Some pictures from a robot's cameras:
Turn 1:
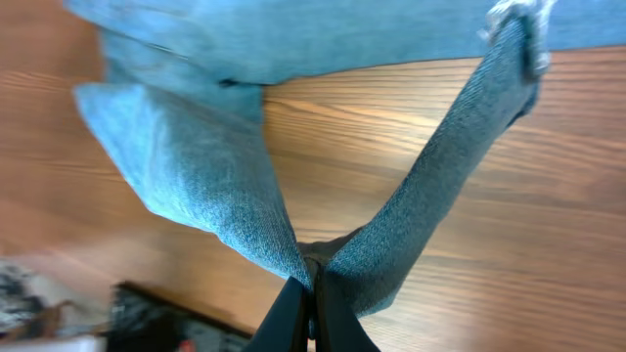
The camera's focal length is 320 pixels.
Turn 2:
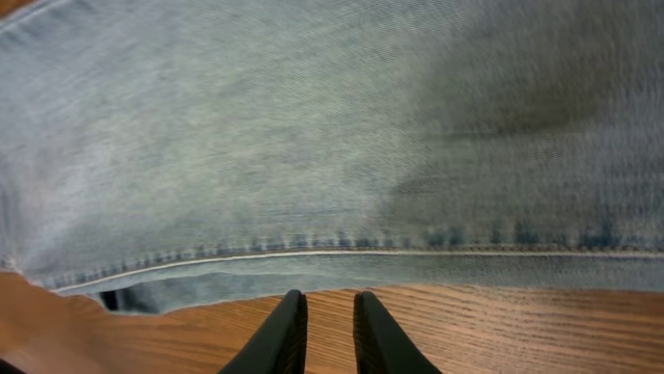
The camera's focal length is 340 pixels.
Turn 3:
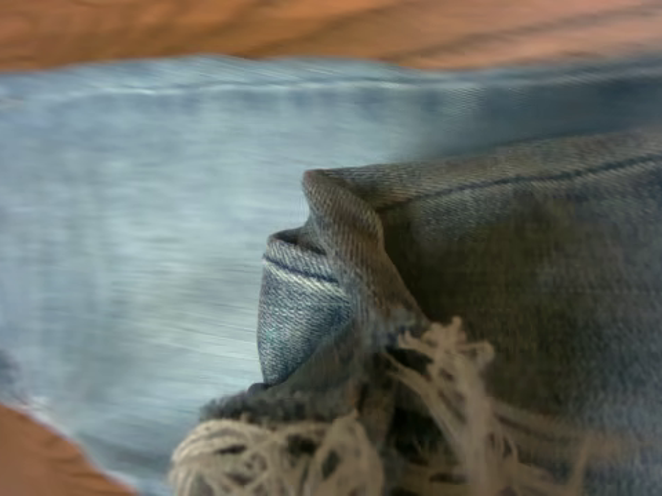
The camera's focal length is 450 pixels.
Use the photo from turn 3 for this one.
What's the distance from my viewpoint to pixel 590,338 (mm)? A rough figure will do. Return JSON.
{"value_mm": 153}
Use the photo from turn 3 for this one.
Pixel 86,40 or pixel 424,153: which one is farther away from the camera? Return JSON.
{"value": "pixel 86,40"}
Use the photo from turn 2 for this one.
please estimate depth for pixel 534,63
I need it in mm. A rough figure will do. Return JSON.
{"value_mm": 115}
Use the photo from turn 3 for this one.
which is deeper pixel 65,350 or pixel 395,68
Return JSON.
{"value": "pixel 65,350"}
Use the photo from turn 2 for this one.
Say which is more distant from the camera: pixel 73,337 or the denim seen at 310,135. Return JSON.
{"value": "pixel 73,337"}
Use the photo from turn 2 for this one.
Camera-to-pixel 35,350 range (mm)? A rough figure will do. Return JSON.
{"value_mm": 546}
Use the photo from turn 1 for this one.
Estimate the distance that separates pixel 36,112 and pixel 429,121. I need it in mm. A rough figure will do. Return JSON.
{"value_mm": 773}
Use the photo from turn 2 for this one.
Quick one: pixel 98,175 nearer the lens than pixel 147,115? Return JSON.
{"value": false}
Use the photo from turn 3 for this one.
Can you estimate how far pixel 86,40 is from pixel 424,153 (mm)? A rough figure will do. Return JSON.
{"value_mm": 200}
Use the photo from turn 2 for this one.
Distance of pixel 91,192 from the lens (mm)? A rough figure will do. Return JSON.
{"value_mm": 283}
